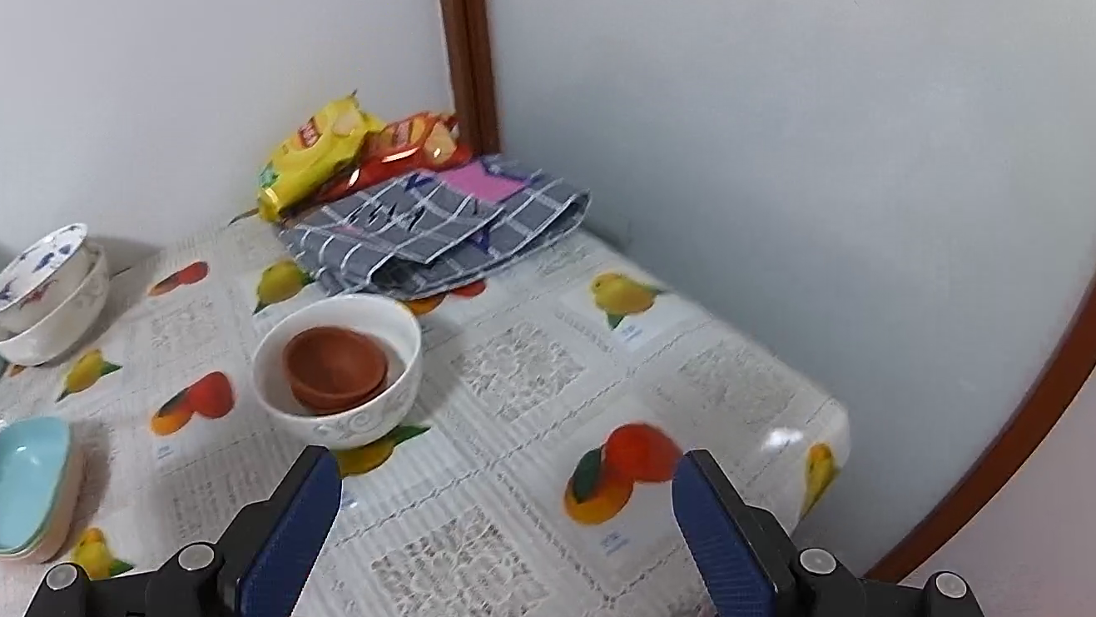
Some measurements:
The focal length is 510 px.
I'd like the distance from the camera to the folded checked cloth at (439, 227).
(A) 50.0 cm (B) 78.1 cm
(A) 50.0 cm

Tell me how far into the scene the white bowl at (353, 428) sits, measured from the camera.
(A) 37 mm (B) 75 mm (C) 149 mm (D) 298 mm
(D) 298 mm

